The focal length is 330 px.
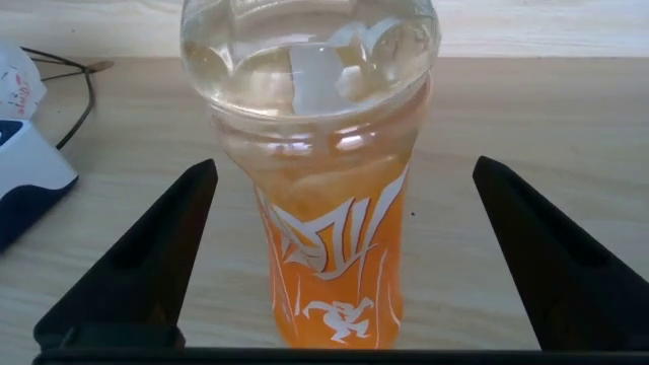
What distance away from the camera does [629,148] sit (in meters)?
0.300

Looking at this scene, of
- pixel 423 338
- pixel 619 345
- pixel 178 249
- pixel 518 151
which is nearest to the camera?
pixel 619 345

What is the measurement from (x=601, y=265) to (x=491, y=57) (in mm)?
459

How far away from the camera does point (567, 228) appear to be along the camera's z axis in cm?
8.5

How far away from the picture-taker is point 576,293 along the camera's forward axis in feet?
0.243

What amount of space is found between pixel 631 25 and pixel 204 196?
54.2 cm

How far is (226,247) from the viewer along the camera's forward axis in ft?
0.819

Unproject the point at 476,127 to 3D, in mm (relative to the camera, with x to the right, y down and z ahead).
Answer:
(155, -57, 337)

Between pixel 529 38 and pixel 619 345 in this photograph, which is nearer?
pixel 619 345

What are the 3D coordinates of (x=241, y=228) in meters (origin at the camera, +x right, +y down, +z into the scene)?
(-0.064, 0.035, 0.261)

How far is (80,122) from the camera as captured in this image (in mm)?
399

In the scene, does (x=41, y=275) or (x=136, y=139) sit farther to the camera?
(x=136, y=139)

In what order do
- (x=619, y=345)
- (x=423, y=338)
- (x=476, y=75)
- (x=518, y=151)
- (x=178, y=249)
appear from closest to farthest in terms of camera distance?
1. (x=619, y=345)
2. (x=178, y=249)
3. (x=423, y=338)
4. (x=518, y=151)
5. (x=476, y=75)

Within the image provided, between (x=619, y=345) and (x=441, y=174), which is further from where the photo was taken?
(x=441, y=174)

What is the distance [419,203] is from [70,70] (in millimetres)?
593

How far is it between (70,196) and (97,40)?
0.402 metres

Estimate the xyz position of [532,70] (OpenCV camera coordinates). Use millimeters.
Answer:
(265, -143, 418)

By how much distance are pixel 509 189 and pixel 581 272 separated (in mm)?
33

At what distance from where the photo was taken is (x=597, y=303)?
0.068 metres

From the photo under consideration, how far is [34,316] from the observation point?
0.727ft

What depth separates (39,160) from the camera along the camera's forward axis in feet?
0.941

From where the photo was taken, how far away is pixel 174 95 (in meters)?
0.435

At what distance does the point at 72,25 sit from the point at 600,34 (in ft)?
2.602
